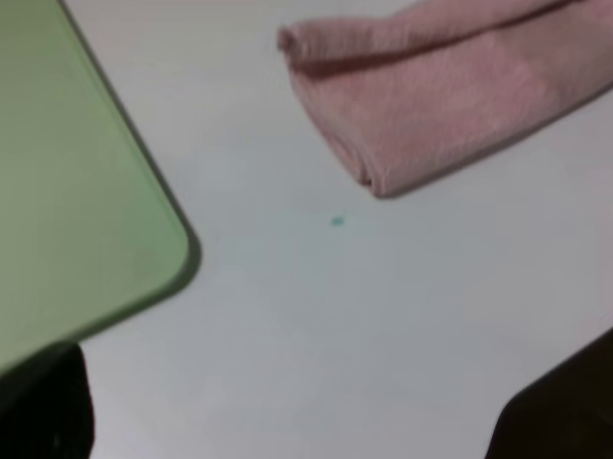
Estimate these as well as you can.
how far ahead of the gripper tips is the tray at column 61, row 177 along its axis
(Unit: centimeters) 33.4
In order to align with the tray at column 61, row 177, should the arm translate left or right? left
